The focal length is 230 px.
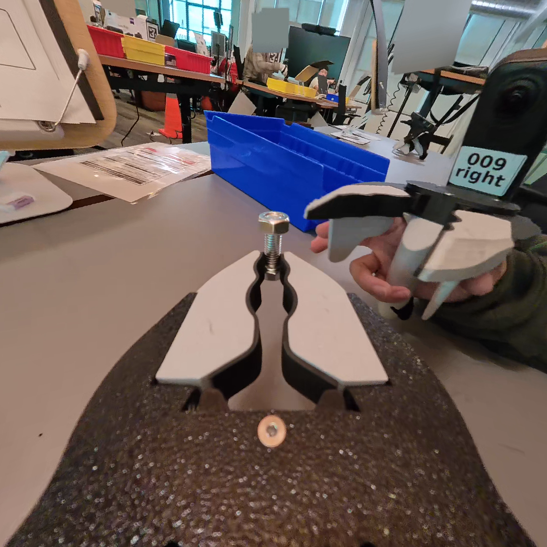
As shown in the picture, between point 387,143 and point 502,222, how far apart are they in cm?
145.1

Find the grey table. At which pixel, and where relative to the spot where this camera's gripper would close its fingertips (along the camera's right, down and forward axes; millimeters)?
(103,266), offset (-170, 4, 87)

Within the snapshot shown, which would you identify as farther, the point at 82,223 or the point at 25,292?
the point at 82,223

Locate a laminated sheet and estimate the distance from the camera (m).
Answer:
[142, 165], 0.432 m

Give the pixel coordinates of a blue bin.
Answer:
(296, 168)

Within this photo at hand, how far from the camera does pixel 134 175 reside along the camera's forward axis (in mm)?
396

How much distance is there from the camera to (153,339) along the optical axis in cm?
7.4

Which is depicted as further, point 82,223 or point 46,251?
point 82,223

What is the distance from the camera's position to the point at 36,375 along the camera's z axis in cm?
14.9

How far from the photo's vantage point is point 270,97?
2855 millimetres

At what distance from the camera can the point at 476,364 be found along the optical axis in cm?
22.9

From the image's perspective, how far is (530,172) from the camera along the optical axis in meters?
3.650

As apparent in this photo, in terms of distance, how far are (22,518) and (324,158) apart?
22.66 inches

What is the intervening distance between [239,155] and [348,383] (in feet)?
1.347

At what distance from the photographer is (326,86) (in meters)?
4.032

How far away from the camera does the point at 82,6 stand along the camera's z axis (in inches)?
168.16

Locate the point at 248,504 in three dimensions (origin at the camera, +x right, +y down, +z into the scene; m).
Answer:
(-0.004, 0.040, 0.040)

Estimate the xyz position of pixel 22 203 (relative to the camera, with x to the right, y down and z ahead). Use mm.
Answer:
(-292, -81, 267)

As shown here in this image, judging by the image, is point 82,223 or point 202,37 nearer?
point 82,223

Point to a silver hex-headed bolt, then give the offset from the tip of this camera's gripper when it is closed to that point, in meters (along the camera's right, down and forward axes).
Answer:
[273,234], offset (0.000, -0.011, -0.020)

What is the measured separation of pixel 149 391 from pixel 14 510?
0.420ft
